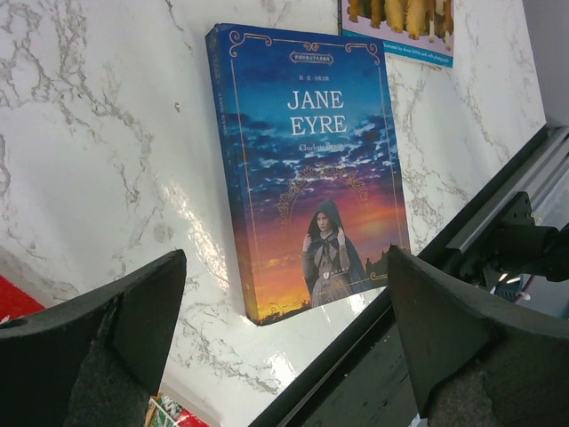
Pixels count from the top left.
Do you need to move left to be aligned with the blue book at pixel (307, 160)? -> Nope.
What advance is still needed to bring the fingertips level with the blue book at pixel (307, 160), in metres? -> Around 0.119 metres forward.
